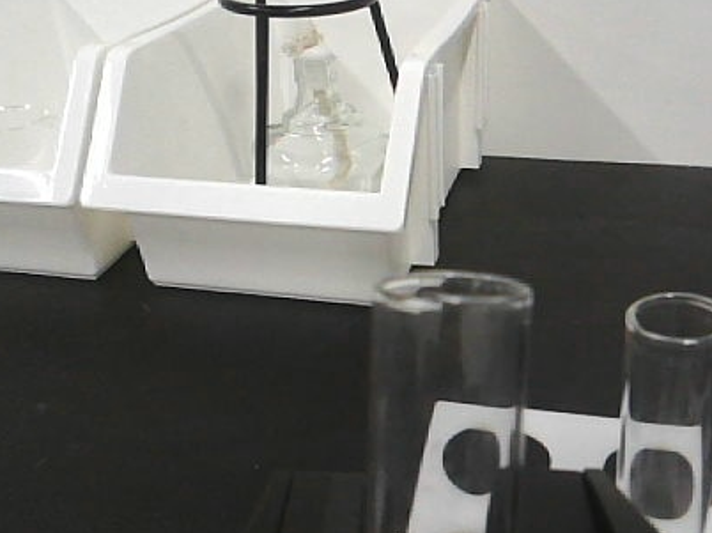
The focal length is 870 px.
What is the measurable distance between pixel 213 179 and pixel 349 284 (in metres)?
0.136

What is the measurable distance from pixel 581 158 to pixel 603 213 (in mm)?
87

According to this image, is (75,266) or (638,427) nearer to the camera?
(638,427)

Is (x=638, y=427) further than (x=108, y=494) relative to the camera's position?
No

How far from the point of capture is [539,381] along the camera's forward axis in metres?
0.365

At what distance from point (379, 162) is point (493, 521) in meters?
0.404

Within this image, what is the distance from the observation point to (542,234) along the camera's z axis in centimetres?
48.8

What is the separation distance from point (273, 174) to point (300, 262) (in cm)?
7.0

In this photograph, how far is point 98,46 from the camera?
1.442 ft

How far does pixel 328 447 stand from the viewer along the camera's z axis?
0.336 m

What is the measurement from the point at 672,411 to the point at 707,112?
0.449 m

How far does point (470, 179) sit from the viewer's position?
56.3 cm

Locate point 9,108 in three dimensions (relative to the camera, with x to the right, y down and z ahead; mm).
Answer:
(-218, -99, 587)

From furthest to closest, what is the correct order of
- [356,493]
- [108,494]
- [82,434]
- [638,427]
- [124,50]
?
[124,50] → [82,434] → [108,494] → [638,427] → [356,493]

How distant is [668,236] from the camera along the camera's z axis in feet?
1.565

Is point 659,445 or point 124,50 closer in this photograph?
point 659,445

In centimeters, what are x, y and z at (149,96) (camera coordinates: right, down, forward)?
(-10.2, -8.5, 45.5)

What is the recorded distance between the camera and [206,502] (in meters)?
0.315

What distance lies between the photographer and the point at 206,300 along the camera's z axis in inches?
17.50

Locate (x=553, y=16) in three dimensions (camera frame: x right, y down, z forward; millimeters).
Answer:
(124, -156, 548)

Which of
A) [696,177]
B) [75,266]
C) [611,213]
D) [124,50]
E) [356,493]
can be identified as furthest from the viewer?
[696,177]

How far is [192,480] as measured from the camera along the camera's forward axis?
12.79 inches

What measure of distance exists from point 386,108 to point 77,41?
0.254m
